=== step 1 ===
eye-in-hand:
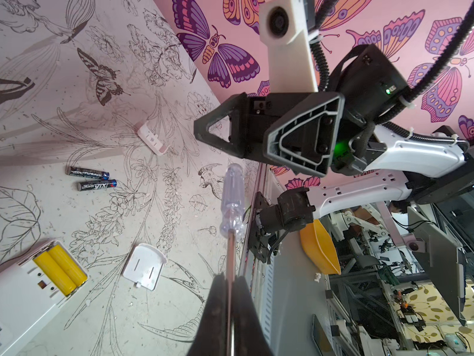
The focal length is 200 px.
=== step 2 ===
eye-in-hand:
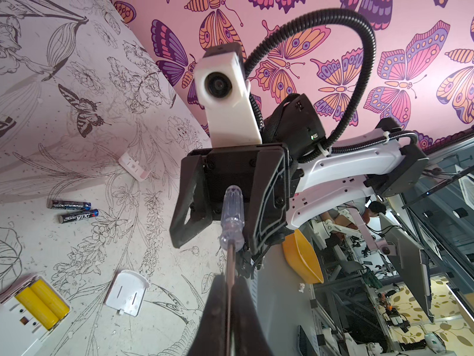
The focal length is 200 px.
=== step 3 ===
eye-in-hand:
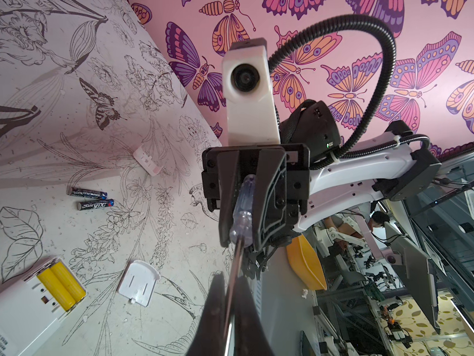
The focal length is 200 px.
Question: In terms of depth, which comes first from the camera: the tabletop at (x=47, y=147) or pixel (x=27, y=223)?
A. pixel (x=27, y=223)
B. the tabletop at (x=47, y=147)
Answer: A

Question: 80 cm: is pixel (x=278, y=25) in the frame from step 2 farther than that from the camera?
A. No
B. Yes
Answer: A

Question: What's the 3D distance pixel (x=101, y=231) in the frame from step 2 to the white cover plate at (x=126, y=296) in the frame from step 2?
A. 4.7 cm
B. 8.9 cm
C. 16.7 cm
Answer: B

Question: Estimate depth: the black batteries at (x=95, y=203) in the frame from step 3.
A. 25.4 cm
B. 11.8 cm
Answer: A

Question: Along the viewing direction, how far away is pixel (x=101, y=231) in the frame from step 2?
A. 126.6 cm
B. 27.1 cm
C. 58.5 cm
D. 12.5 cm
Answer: B

